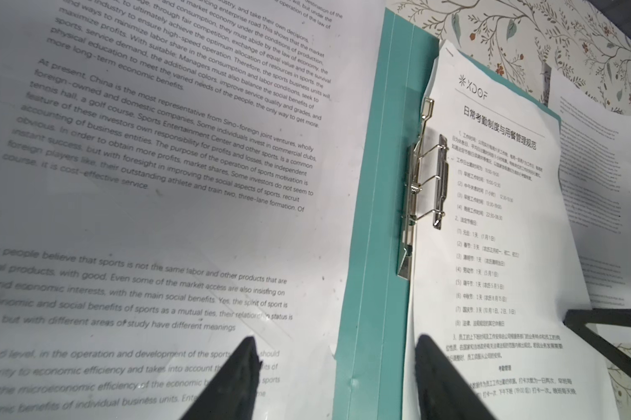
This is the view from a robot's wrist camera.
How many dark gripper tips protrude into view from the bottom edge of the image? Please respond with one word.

Two

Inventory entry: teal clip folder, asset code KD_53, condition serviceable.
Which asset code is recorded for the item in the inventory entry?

The recorded asset code is KD_53.

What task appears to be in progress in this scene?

Handling or organising printed documents

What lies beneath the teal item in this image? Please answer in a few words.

A floral-patterned surface

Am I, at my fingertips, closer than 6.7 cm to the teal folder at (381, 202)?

no

